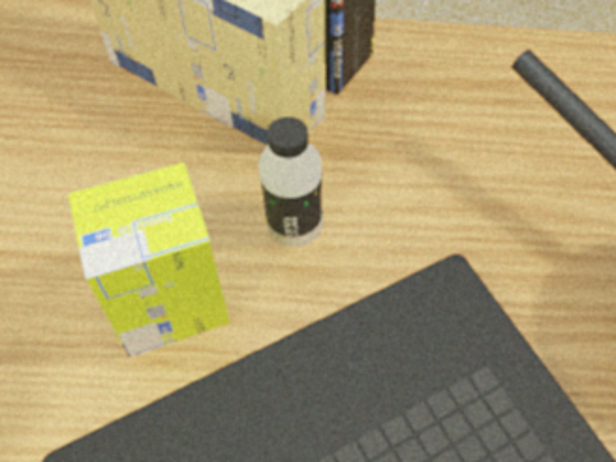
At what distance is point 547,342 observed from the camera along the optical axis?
56.1cm

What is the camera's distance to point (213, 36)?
60.3cm

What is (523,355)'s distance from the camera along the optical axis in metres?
0.54

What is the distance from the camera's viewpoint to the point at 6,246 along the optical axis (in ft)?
2.06

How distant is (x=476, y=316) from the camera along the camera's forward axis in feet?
1.85

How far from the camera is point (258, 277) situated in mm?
604

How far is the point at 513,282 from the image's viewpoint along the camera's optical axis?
59.2cm

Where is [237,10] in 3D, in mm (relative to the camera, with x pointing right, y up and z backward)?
(-53, 169, -558)

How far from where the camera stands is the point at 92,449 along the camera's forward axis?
0.52m

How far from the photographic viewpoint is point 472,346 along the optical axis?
0.55 m
